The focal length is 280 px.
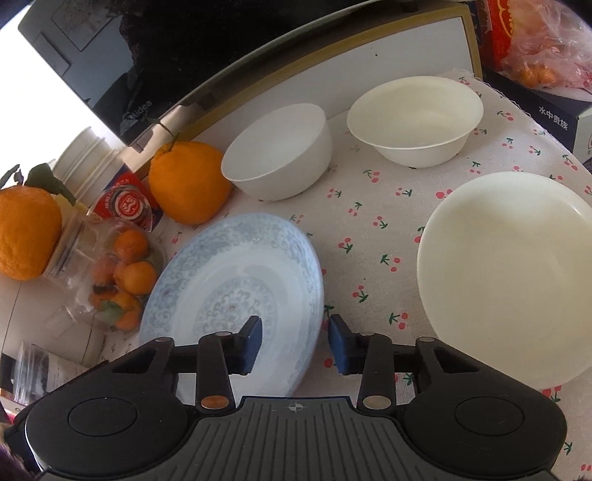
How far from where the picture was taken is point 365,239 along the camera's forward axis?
0.194m

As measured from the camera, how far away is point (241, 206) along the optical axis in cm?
28.7

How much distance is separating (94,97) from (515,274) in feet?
1.294

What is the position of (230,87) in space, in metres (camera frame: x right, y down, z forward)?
(-0.087, -0.217, 0.303)

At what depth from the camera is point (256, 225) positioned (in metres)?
0.198

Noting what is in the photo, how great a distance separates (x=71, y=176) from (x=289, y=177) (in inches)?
10.23

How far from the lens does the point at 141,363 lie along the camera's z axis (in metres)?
0.073

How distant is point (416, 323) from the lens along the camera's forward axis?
148mm

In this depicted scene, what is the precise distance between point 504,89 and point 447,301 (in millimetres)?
525

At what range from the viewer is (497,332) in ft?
0.393

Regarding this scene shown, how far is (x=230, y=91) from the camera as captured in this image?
0.296 m

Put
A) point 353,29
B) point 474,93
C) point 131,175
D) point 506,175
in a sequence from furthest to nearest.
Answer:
point 131,175 → point 353,29 → point 474,93 → point 506,175

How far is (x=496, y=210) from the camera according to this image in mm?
128

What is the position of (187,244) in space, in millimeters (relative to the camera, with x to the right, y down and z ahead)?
(-99, -10, 237)

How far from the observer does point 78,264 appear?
21.7cm

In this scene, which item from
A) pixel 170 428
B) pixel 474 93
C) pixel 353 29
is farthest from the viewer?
pixel 353 29

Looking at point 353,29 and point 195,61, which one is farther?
point 353,29

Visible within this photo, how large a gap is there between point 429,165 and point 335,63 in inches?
7.32

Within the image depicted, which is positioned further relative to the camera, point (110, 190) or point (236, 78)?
point (236, 78)

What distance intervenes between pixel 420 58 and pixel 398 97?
132mm

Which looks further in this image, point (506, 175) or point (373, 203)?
point (373, 203)

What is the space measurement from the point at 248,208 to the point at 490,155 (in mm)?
237

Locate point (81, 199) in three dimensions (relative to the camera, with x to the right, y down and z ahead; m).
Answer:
(-0.258, -0.066, 0.250)
